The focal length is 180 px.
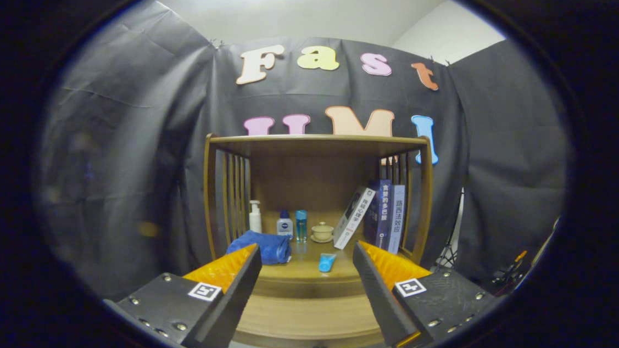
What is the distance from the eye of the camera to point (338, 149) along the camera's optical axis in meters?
0.523

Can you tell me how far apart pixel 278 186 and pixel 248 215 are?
0.592 feet

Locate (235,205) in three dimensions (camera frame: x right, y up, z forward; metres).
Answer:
(-0.234, -0.114, 0.527)

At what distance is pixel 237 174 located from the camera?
553mm

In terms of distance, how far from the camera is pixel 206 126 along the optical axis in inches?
28.93

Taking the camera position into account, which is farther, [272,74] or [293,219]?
[272,74]

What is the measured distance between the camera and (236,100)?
0.788 meters

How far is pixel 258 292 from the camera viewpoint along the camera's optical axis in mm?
359

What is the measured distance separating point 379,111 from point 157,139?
1.004 m

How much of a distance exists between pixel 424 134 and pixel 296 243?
87.9cm

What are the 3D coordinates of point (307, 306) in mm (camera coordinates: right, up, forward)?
(-4, -403, 353)

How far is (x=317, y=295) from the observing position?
35.6 centimetres

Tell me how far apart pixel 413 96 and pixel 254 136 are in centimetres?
94.2

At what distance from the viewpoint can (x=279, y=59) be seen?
2.657 ft

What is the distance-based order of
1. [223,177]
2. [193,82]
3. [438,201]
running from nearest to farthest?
1. [223,177]
2. [193,82]
3. [438,201]

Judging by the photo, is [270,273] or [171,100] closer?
[270,273]

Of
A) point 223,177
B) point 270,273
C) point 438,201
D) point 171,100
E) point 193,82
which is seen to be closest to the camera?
point 270,273

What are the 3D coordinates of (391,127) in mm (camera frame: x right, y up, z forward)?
(404, 264, 799)

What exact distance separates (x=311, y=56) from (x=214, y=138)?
2.751 feet

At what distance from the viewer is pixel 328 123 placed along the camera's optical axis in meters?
0.788

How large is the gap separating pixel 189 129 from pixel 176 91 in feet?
0.763

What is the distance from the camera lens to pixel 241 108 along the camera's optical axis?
786 millimetres

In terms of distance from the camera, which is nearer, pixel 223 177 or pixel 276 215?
pixel 223 177
